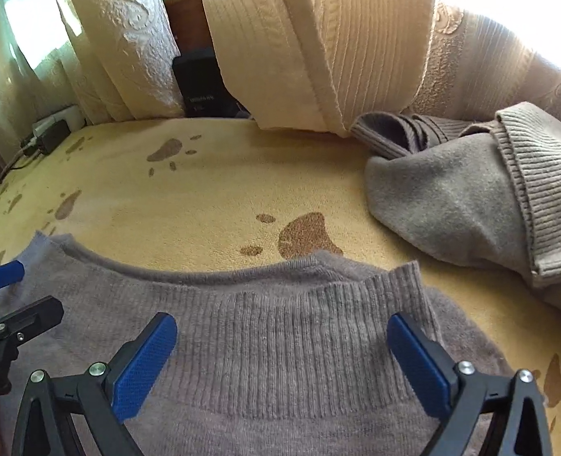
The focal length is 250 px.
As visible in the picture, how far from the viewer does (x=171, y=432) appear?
82mm

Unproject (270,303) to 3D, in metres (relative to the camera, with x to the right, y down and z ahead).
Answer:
(-0.005, 0.039, 0.125)

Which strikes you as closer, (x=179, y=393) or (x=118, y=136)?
(x=179, y=393)

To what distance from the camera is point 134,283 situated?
0.134 m

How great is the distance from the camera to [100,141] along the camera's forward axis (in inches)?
10.51

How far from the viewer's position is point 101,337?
110 mm

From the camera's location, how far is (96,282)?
13.3 cm

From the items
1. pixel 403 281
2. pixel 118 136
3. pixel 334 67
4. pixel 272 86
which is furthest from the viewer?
pixel 118 136

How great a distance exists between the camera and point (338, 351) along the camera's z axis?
0.107m

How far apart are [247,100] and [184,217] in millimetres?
115

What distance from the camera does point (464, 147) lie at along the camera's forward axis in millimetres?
135

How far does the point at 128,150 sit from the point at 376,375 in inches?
12.14

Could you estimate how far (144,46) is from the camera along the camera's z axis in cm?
18.5

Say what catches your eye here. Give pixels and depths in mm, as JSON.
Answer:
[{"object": "crumpled beige-grey sweater", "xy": [491, 196], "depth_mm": 117}]

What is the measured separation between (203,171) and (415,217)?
0.562 ft

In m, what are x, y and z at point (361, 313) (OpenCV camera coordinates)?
(0.041, 0.043, 0.117)

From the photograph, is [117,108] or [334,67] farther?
[117,108]

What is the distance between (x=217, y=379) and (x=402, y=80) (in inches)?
8.98
